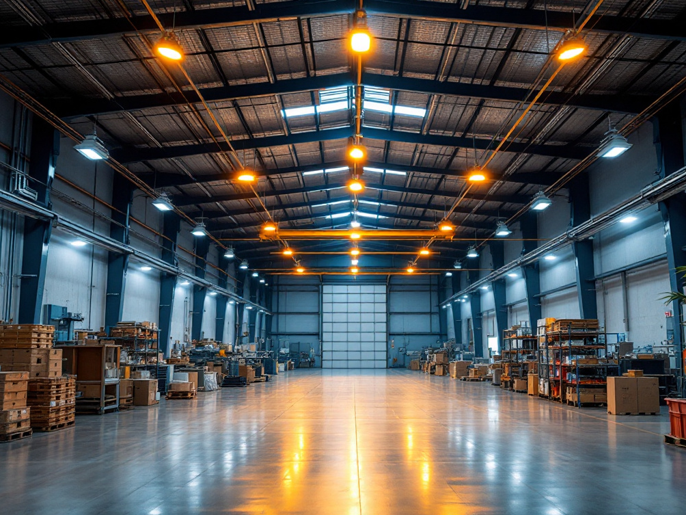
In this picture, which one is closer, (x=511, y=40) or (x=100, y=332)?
(x=511, y=40)

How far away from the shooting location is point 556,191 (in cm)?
2211

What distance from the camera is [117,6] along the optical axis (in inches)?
457

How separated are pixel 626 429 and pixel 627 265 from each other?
27.7 feet

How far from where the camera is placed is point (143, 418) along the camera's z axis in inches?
541

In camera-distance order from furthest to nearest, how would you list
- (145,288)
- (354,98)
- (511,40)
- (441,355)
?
1. (441,355)
2. (145,288)
3. (354,98)
4. (511,40)

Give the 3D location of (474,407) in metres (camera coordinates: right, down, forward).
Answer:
(3.70, 4.22, 15.71)

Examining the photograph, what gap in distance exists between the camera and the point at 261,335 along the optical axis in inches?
1790

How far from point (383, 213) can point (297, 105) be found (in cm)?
1778

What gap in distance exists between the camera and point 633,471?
23.8 ft

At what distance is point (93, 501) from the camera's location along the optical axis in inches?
235

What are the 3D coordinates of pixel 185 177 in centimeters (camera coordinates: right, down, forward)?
(-623, -317, 2242)

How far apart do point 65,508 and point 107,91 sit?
1220cm

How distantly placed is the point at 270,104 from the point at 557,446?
41.7 ft

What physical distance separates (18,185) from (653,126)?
1718 cm

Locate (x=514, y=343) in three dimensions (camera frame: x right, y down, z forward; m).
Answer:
(8.65, 4.35, 28.19)

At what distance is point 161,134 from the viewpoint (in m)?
18.5

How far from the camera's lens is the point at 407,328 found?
152ft

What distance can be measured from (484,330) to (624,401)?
900 inches

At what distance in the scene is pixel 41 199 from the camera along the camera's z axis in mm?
15347

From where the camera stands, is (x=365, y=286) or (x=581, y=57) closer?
(x=581, y=57)

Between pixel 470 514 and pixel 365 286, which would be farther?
pixel 365 286

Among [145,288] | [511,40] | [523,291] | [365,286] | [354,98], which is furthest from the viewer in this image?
[365,286]
